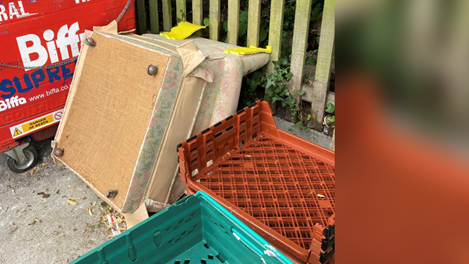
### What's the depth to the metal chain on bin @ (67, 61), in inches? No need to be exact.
121 inches

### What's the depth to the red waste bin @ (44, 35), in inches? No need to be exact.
116 inches

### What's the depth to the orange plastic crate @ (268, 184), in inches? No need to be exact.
95 inches

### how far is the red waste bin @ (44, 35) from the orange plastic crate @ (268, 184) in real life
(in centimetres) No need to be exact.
136 centimetres

